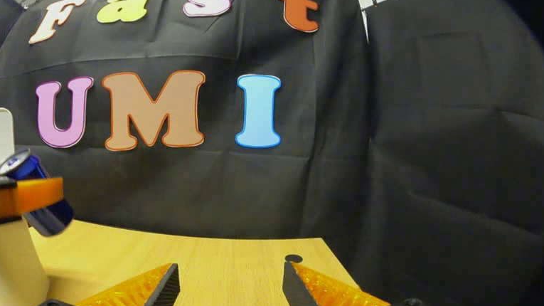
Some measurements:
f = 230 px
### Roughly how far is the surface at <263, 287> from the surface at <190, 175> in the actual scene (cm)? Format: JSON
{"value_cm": 46.4}

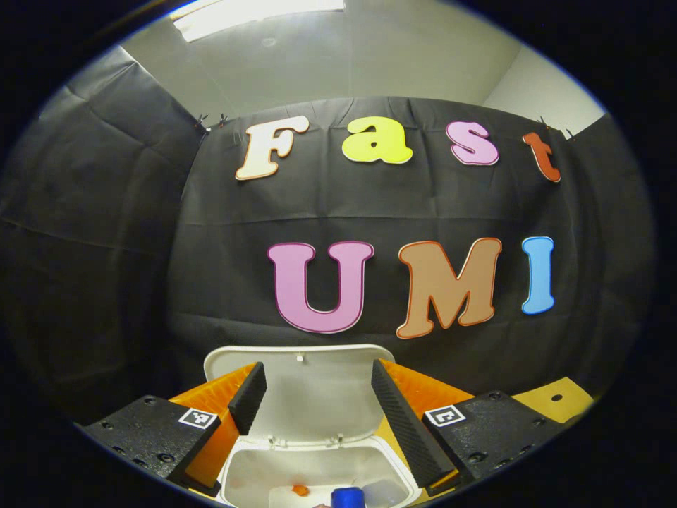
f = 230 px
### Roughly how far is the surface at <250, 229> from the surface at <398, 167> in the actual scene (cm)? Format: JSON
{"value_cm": 50.8}

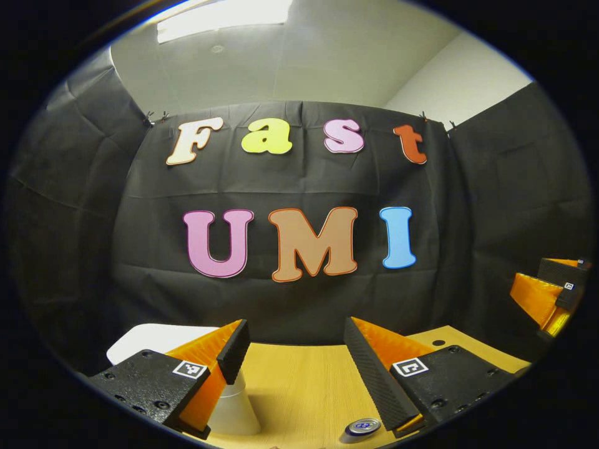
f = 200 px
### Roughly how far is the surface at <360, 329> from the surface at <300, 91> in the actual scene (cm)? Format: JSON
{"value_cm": 232.9}

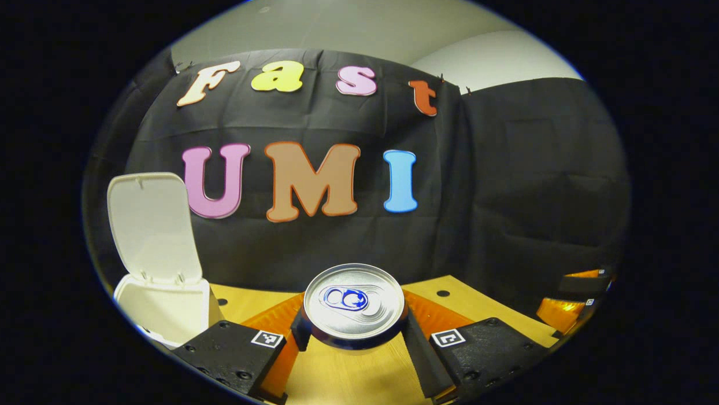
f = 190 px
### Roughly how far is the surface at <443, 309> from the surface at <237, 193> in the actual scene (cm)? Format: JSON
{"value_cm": 65.6}

